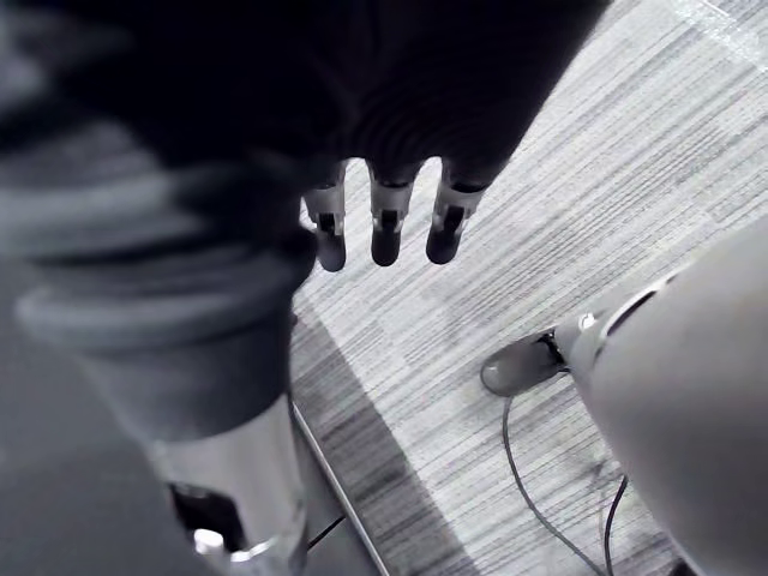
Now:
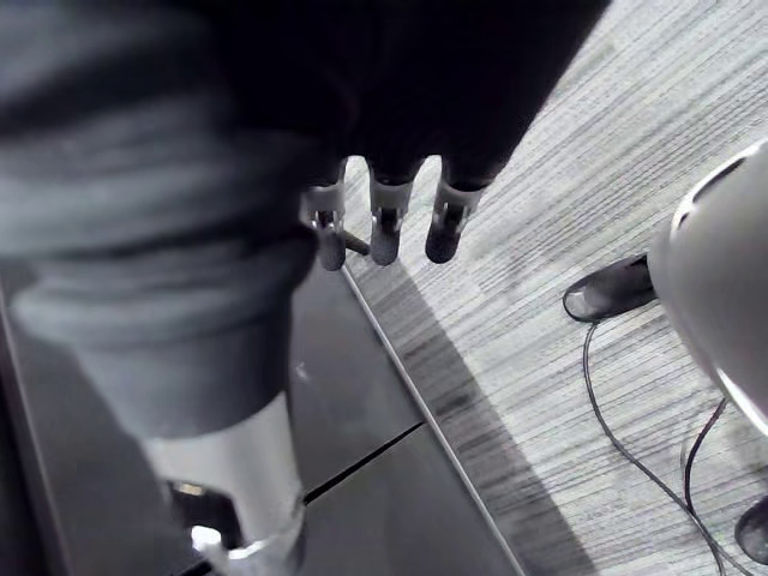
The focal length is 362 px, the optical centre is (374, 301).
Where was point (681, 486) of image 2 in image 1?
[602, 557]
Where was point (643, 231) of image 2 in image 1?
[543, 310]
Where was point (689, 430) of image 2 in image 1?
[603, 499]
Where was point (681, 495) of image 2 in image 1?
[603, 567]
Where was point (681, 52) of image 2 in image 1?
[561, 161]
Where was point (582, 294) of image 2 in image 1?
[496, 368]
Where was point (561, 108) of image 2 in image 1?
hidden
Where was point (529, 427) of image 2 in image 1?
[459, 503]
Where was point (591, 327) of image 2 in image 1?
[506, 398]
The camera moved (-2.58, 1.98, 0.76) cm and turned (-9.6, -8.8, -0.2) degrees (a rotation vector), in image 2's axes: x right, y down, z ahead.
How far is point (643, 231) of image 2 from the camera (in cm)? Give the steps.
Match in image 1: (543, 310)
Lens distortion: small
With the camera's turn undone = (543, 310) rotated by (9.6, 8.8, 0.2) degrees = (619, 248)
Disparity in x = 619 − 643 = -24 px
Pixels from centre = 619 − 374 = 245 px
Depth = (focal length × move right − pixels from centre × move ahead) / disparity = (362 × (-2.58) − 245 × 0.76) / (-24) = (-933.96 − 186.2) / (-24) = -1120.16 / (-24) = 46.7 cm
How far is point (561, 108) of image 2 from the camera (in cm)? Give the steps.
Match in image 1: hidden, so can't triangulate
Depth ≈ 50.9 cm
